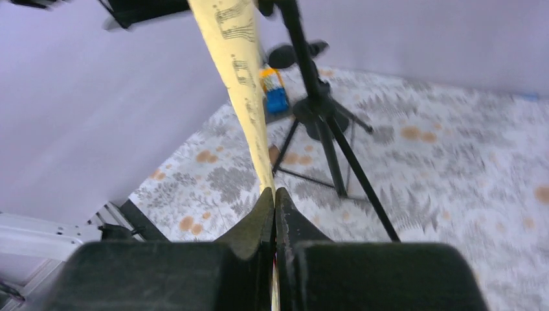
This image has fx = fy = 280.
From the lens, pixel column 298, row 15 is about 29.5 cm away.
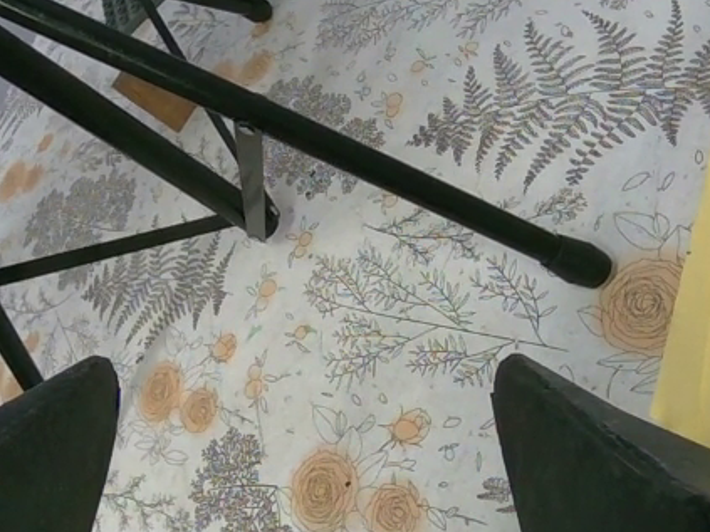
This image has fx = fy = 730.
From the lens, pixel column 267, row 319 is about 41.9 cm away.
